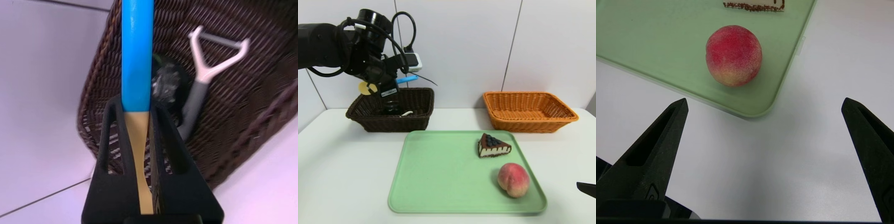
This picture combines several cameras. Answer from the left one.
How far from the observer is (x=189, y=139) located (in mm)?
332

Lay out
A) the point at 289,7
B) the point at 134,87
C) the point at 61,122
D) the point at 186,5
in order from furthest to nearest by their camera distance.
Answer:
the point at 61,122 → the point at 186,5 → the point at 289,7 → the point at 134,87

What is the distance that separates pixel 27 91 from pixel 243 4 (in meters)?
0.26

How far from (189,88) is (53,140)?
22.0 centimetres

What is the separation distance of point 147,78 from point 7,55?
0.522ft

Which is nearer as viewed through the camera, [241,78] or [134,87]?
[134,87]

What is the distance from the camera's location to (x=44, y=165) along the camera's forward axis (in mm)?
377

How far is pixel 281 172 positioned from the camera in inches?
10.72

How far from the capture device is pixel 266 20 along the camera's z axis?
25.3 cm

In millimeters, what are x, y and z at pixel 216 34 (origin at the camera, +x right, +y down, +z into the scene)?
(80, -94, 288)

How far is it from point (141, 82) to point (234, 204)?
265mm

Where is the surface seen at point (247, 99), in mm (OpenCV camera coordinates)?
(110, -14, 273)

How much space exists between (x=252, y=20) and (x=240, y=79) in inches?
2.55

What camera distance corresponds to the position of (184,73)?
0.29 meters

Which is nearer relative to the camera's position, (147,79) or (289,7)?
(147,79)

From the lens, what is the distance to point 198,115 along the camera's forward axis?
0.30 meters

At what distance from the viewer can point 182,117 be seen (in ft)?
1.00

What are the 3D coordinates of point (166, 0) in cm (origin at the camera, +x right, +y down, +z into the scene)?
(2.1, -13.5, 28.1)

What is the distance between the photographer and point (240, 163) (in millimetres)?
196

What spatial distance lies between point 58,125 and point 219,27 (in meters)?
0.25

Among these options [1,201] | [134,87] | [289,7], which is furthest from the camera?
[1,201]

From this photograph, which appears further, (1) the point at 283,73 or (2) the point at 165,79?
(2) the point at 165,79

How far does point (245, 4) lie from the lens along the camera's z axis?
0.26 meters
